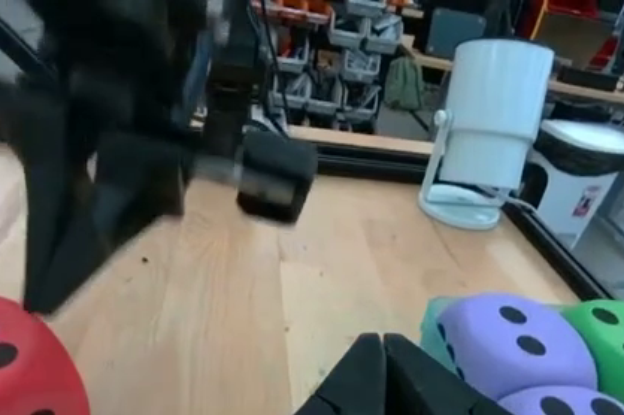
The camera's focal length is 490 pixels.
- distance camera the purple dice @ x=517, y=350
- 26.7 centimeters
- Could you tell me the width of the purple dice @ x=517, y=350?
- 8.1 centimeters
